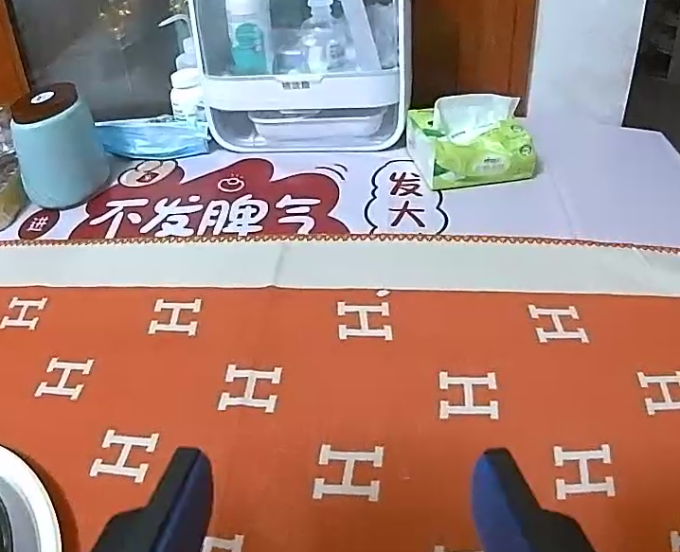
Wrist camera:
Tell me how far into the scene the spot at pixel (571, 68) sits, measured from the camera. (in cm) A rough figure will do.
Around 75cm.
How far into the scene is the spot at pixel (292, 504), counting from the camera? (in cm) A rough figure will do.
Depth: 38cm.
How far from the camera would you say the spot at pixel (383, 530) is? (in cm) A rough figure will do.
About 37cm.
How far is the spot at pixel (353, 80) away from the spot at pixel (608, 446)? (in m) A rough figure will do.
0.47m or so.
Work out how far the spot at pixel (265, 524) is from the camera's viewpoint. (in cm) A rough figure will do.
It's about 37cm away.
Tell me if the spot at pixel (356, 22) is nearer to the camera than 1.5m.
yes
